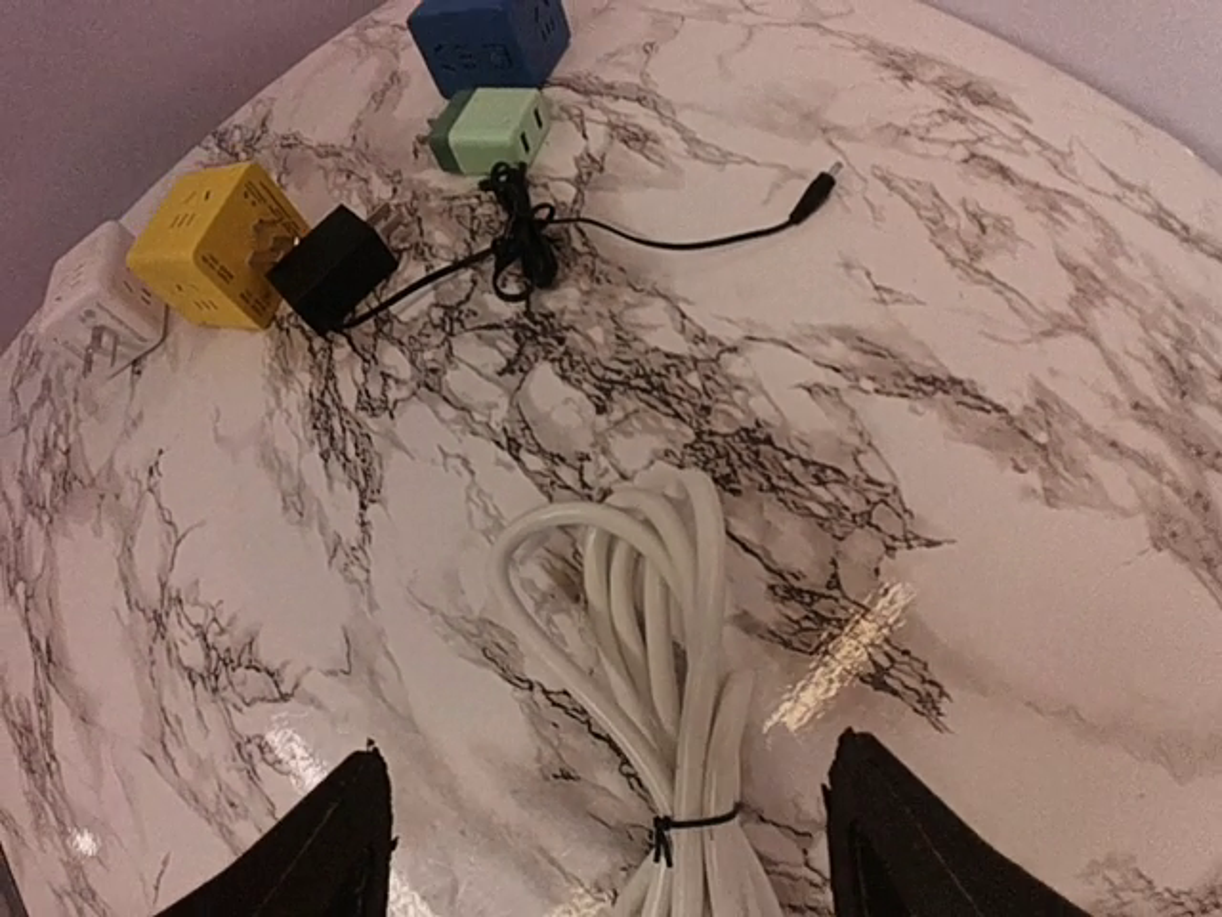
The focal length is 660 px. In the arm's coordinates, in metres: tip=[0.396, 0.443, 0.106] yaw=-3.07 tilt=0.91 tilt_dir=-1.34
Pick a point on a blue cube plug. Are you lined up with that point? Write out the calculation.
Blue cube plug: pixel (478, 42)
Where the gripper would land, going straight down: (654, 770)
Offset right in the picture ≈ -0.067 m
Offset up in the picture ≈ 0.313 m
Picture right, in the arm's axes = (cos(yaw), sin(yaw)) = (cos(-3.07), sin(-3.07)) = (-0.997, -0.072)
Picture up, in the arm's axes = (-sin(yaw), cos(yaw)) = (0.072, -0.997)
Move = offset right × picture right + offset up × picture up = -0.067 × (-0.997, -0.072) + 0.313 × (0.072, -0.997) = (0.089, -0.307) m
New position = tip + move = (0.396, 0.443) + (0.089, -0.307) = (0.485, 0.136) m
Distance to move = √(0.089² + (-0.307)²) = 0.320 m
Lined up (within 0.02 m)? 0.320 ≥ 0.02, so no
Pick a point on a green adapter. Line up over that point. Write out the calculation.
Green adapter: pixel (485, 128)
Where the gripper would land, going straight down: (654, 770)
Offset right in the picture ≈ -0.061 m
Offset up in the picture ≈ 0.253 m
Picture right, in the arm's axes = (cos(yaw), sin(yaw)) = (cos(-3.07), sin(-3.07)) = (-0.997, -0.072)
Picture up, in the arm's axes = (-sin(yaw), cos(yaw)) = (0.072, -0.997)
Move = offset right × picture right + offset up × picture up = -0.061 × (-0.997, -0.072) + 0.253 × (0.072, -0.997) = (0.079, -0.248) m
New position = tip + move = (0.396, 0.443) + (0.079, -0.248) = (0.475, 0.195) m
Distance to move = √(0.079² + (-0.248)²) = 0.260 m
Lined up to begin with (within 0.02 m)? 0.260 ≥ 0.02, so no
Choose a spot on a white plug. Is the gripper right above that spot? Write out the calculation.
White plug: pixel (100, 314)
Where the gripper would land, going straight down: (654, 770)
Offset right in the picture ≈ -0.266 m
Offset up in the picture ≈ 0.187 m
Picture right, in the arm's axes = (cos(yaw), sin(yaw)) = (cos(-3.07), sin(-3.07)) = (-0.997, -0.072)
Picture up, in the arm's axes = (-sin(yaw), cos(yaw)) = (0.072, -0.997)
Move = offset right × picture right + offset up × picture up = -0.266 × (-0.997, -0.072) + 0.187 × (0.072, -0.997) = (0.279, -0.167) m
New position = tip + move = (0.396, 0.443) + (0.279, -0.167) = (0.675, 0.276) m
Distance to move = √(0.279² + (-0.167)²) = 0.325 m
Lined up (within 0.02 m)? 0.325 ≥ 0.02, so no
